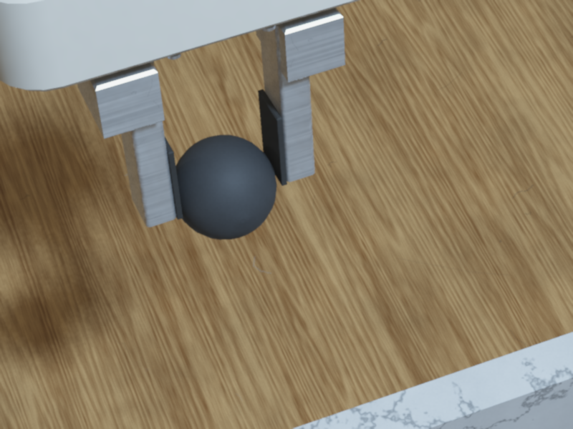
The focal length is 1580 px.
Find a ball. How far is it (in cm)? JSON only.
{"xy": [225, 186], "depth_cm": 57.8}
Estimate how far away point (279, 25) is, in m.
0.54
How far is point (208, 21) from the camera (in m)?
0.52
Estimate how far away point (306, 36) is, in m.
0.55
